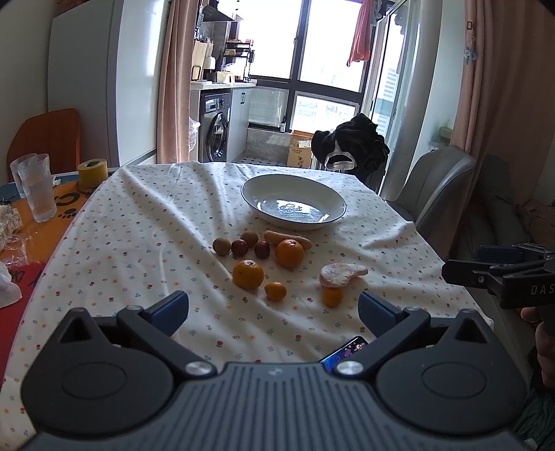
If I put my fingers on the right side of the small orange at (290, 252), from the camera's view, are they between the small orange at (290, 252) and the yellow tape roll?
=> no
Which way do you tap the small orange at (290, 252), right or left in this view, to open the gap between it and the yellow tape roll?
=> right
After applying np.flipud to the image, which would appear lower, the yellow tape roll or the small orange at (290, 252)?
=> the yellow tape roll
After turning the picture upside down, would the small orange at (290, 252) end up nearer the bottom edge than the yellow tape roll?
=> no
